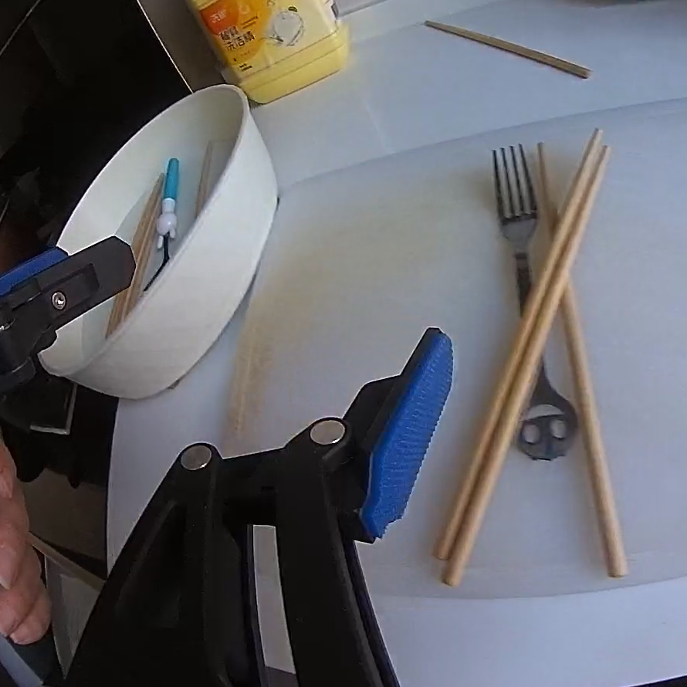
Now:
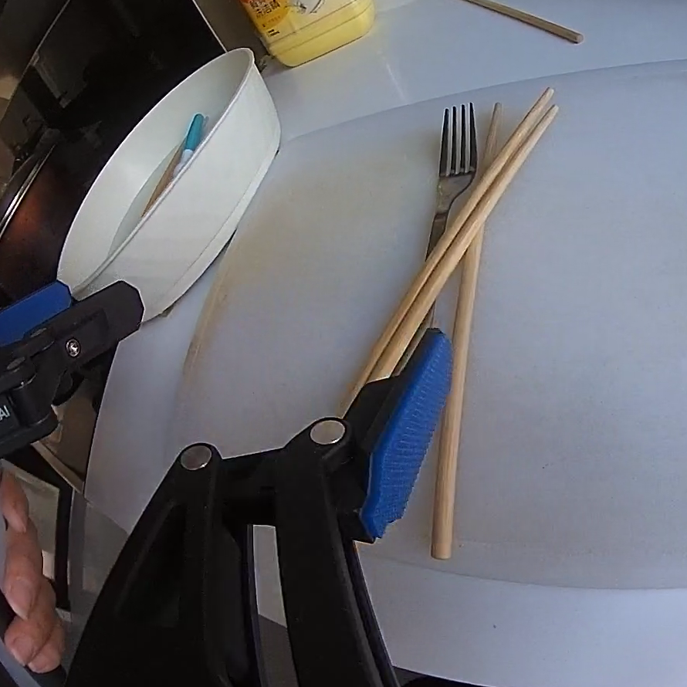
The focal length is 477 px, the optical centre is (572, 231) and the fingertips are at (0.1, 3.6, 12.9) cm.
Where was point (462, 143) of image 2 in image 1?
[518, 186]
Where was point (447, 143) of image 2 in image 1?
[501, 187]
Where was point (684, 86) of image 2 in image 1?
out of view
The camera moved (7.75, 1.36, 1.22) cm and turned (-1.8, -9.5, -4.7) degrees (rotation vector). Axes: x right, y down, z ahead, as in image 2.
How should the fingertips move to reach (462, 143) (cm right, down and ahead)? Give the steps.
Match in image 1: (518, 186)
Lens distortion: small
With the camera's turn undone = (518, 186) rotated by (1.8, 9.5, 4.7) degrees = (602, 170)
Shift in x = 602 - 462 = 140 px
Pixels from centre = 602 - 572 = 30 px
Depth = (focal length * move right - pixels from centre * move ahead) / shift = (477 * 7.75 - 30 * 1.22) / 140 = (3696.75 - 36.6) / 140 = 3660.15 / 140 = 26.1 cm
Right of the camera ~ -6.2 cm
Down from the camera ~ -4.9 cm
From the fingertips = (right, down, depth) - fingertips = (-6.2, -4.9, 26.1) - (0.1, 3.6, 12.9) = (-6.3, -8.5, 13.2) cm
Between the fingers? no
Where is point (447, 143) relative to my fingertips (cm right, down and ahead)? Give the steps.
Match in image 1: (501, 187)
Lens distortion: small
With the camera's turn undone = (501, 187) rotated by (1.8, 9.5, 4.7) degrees = (585, 170)
Shift in x = 585 - 447 = 138 px
Pixels from centre = 585 - 572 = 13 px
Depth = (focal length * move right - pixels from centre * move ahead) / shift = (477 * 7.75 - 13 * 1.22) / 138 = (3696.75 - 15.86) / 138 = 3680.89 / 138 = 26.7 cm
Right of the camera ~ -7.3 cm
Down from the camera ~ -5.1 cm
From the fingertips = (right, down, depth) - fingertips = (-7.3, -5.1, 26.7) - (0.1, 3.6, 12.9) = (-7.4, -8.7, 13.8) cm
Between the fingers? no
